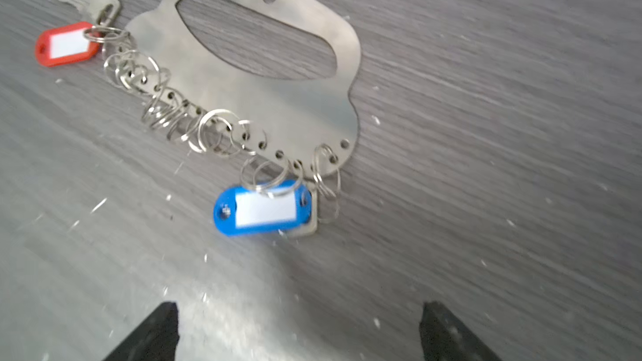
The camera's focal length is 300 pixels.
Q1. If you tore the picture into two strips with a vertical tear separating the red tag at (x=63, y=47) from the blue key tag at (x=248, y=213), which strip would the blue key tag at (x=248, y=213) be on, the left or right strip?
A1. right

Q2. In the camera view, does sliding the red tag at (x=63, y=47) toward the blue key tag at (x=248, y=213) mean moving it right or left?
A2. right

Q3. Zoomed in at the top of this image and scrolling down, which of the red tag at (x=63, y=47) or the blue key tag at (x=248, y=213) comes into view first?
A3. the red tag

